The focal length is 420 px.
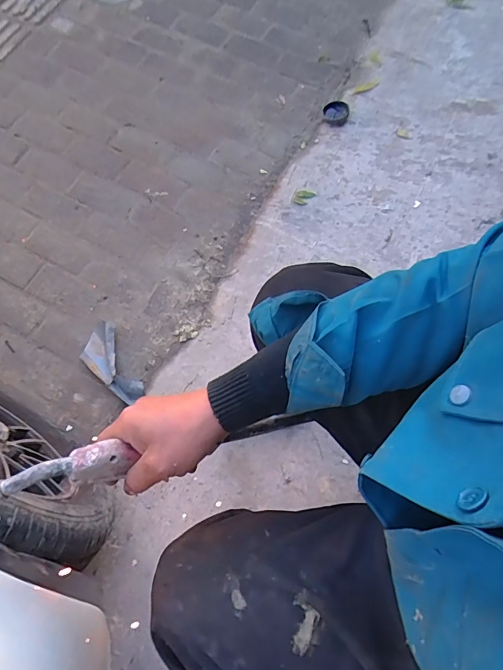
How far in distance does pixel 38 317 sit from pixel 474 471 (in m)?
1.060

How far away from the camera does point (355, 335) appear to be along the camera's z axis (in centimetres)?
37.6

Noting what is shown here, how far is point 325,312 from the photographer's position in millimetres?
406

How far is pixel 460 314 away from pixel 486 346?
64 millimetres

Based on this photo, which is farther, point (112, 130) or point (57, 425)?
point (112, 130)

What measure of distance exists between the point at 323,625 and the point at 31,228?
3.777ft

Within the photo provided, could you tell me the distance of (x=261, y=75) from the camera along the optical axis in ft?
4.206

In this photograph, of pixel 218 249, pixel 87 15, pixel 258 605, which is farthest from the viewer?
pixel 87 15

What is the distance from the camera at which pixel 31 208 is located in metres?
1.176

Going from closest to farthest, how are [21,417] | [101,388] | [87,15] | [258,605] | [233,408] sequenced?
[233,408] < [258,605] < [21,417] < [101,388] < [87,15]

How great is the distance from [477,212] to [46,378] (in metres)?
1.113

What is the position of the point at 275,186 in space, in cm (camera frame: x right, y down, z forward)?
(6.6, -41.4, 117.0)

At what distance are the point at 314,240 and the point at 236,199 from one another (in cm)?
25.9

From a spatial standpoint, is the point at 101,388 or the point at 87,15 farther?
the point at 87,15

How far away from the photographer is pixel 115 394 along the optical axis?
3.238ft

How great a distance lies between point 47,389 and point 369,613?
0.851 metres

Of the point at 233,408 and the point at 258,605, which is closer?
the point at 233,408

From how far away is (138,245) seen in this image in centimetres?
113.3

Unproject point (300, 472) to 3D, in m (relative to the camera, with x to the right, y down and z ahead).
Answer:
(0.099, 0.280, 0.859)

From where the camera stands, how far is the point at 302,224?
110.8 cm

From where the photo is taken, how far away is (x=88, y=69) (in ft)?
4.415

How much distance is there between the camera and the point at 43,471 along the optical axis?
37.7 cm

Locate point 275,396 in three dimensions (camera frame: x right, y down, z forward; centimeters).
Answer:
(2.2, 5.7, 39.3)
